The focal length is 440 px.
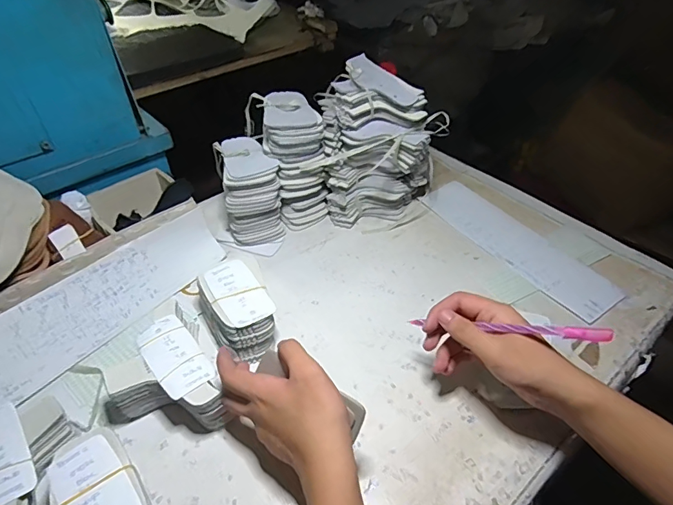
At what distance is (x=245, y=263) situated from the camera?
0.555 meters

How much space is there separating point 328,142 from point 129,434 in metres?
0.452

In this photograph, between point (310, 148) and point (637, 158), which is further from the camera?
point (637, 158)

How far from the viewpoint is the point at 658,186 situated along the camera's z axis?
53.72 inches

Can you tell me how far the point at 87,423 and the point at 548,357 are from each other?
0.466m

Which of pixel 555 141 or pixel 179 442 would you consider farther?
pixel 555 141

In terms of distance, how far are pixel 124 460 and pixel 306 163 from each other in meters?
0.422

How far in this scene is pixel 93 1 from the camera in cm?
50.5

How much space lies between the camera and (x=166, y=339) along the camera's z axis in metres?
0.477

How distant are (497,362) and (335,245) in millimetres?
334

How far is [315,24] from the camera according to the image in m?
0.950

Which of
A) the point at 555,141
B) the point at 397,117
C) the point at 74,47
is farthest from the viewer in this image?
the point at 555,141

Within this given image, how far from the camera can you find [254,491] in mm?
422

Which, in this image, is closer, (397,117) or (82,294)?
(82,294)

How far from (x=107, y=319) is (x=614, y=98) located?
1.532 metres

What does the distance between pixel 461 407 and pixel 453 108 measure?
1615mm

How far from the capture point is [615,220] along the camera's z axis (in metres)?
1.599

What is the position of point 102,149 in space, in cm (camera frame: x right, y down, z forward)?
(-31.8, -14.0, 60.4)

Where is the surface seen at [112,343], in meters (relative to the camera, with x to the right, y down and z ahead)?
(-0.275, 0.111, 0.547)

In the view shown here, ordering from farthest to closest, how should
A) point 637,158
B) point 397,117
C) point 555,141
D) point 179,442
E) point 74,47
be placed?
point 555,141, point 637,158, point 397,117, point 74,47, point 179,442

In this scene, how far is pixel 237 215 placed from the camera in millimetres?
648

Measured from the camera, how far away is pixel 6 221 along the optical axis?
0.478 metres

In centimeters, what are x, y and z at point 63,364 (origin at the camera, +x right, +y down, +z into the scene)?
(-31.4, 12.9, 51.2)
